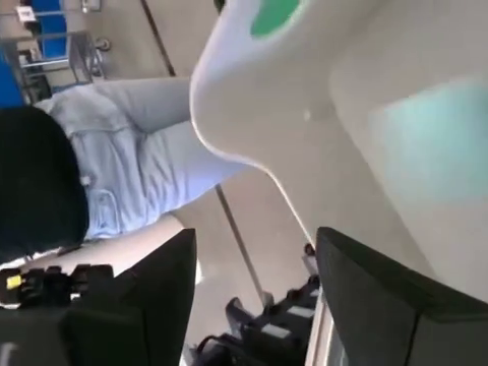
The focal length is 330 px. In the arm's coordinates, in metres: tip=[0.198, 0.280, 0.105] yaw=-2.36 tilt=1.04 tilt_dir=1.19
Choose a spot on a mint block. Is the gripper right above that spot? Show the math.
Mint block: at (446, 112)
Going straight down, the gripper lands at: (423, 151)
Gap right in the image ≈ 0.001 m
Gap up in the image ≈ 0.021 m
Image right, in the arm's axes = (cos(yaw), sin(yaw)) = (cos(-2.36), sin(-2.36)) = (-0.710, -0.704)
Image up, in the arm's axes = (-sin(yaw), cos(yaw)) = (0.704, -0.710)
Move = gap right × image right + gap up × image up = 0.001 × (-0.710, -0.704) + 0.021 × (0.704, -0.710) = (0.014, -0.016) m
Goal = tip + move = (0.198, 0.280) + (0.014, -0.016) = (0.212, 0.264) m
Distance to move = √(0.014² + (-0.016)²) = 0.021 m
Lined up (within 0.02 m)? 0.021 ≥ 0.02, so no
